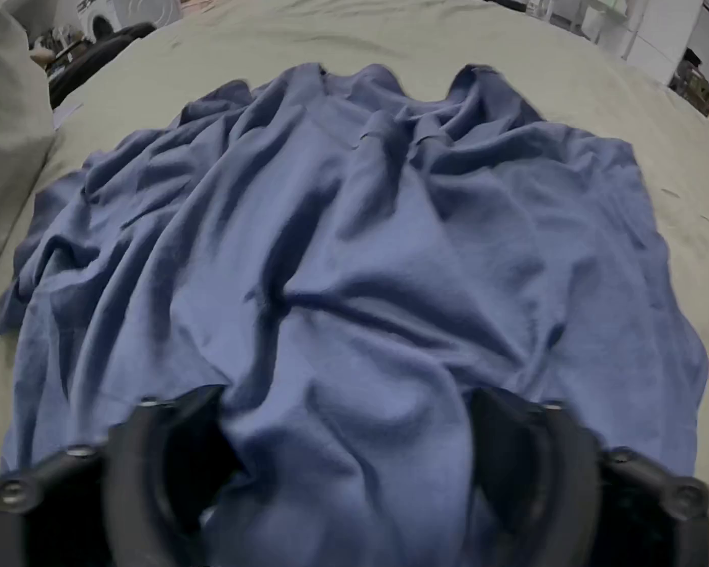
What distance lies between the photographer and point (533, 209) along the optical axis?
6.77 inches

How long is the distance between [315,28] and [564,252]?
0.380m

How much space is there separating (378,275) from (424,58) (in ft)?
0.793

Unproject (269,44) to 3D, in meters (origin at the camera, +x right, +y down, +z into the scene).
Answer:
(-0.100, -0.276, 0.248)

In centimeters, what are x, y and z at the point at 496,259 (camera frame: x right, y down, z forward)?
(8.3, -1.3, 15.5)

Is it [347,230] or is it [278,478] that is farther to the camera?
[347,230]

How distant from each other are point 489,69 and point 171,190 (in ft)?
0.934

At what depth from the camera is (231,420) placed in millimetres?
109

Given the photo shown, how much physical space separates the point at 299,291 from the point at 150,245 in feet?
0.366

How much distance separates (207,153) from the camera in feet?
0.608

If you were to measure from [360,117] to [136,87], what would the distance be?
12.02 inches

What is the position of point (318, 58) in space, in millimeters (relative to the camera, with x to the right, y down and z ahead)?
(-35, -217, 221)

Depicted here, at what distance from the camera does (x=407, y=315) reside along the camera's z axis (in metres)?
0.136

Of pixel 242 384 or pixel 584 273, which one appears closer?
pixel 242 384

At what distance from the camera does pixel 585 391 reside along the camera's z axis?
121mm

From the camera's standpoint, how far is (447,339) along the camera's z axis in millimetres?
133

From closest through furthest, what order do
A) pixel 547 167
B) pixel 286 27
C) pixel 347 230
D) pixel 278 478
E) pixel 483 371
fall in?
1. pixel 278 478
2. pixel 483 371
3. pixel 347 230
4. pixel 547 167
5. pixel 286 27

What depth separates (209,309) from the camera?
0.141 metres

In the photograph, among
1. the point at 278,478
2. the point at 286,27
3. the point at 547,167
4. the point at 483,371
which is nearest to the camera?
the point at 278,478

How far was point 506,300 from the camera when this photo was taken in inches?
5.69

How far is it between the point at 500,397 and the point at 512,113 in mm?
223

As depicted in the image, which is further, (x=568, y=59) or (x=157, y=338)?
(x=568, y=59)

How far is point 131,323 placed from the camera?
0.134m
